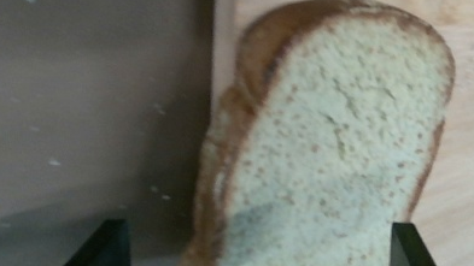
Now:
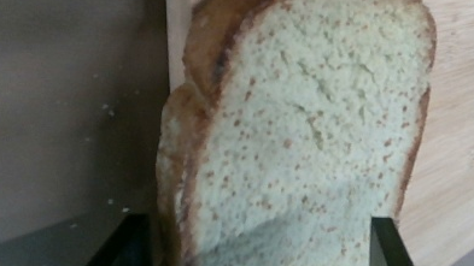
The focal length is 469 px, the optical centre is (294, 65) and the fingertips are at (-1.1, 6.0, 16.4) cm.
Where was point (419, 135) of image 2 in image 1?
[430, 162]
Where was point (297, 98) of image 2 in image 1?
[328, 109]
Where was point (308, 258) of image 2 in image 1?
[318, 259]
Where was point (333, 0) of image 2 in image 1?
[369, 30]
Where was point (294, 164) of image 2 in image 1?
[318, 168]
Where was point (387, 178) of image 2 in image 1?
[397, 198]
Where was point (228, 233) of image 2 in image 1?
[254, 220]
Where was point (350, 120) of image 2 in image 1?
[370, 138]
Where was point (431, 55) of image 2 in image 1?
[448, 91]
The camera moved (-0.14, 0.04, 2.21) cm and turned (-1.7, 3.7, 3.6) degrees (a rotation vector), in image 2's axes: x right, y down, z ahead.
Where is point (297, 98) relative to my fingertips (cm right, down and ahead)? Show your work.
Same point in image 1: (328, 109)
Lens distortion: small
Without the rotation = (328, 109) rotated by (1.7, -3.7, -3.6) degrees = (300, 94)
Parallax in y = 94 - 98 = -4 px, too small to triangulate
Depth by eye: about 14.5 cm
Right of the camera = (x - centre x) * depth / focal length = (297 - 294) * 14.5 / 469 = 0.1 cm
Down from the camera = (y - centre y) * depth / focal length = (98 - 65) * 14.5 / 469 = 1.0 cm
Offset = (right, down, depth) - fingertips = (0.1, 1.0, 14.5) - (-1.1, 6.0, 16.4) = (1.2, -5.0, -1.9) cm
Between the fingers? no
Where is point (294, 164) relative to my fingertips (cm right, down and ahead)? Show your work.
Same point in image 1: (318, 168)
Lens distortion: small
Without the rotation = (318, 168) rotated by (1.7, -3.7, -3.6) degrees = (294, 153)
Parallax in y = 153 - 164 = -11 px
Pixels from centre = 153 - 65 = 88 px
Depth = (focal length * move down - pixels from centre * move ahead) / parallax = (469 * 0.04 - 88 * 2.21) / (-11) = (18.76 - 194.48) / (-11) = -175.72 / (-11) = 16.0 cm
Right of the camera = (x - centre x) * depth / focal length = (294 - 294) * 16.0 / 469 = 0.0 cm
Down from the camera = (y - centre y) * depth / focal length = (164 - 65) * 16.0 / 469 = 3.4 cm
Offset = (right, down, depth) - fingertips = (0.0, 3.4, 16.0) - (-1.1, 6.0, 16.4) = (1.1, -2.6, -0.4) cm
Between the fingers? no
